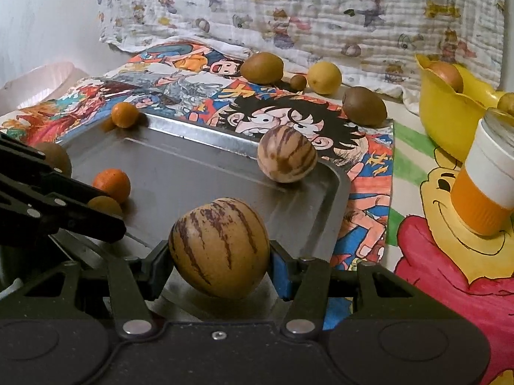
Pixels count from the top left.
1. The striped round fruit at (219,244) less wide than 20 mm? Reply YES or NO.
NO.
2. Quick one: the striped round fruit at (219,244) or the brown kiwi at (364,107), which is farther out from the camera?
brown kiwi
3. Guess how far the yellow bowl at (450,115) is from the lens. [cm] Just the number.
24.1
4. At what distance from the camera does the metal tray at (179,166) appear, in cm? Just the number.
27.7
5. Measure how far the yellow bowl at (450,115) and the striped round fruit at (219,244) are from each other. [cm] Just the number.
32.1
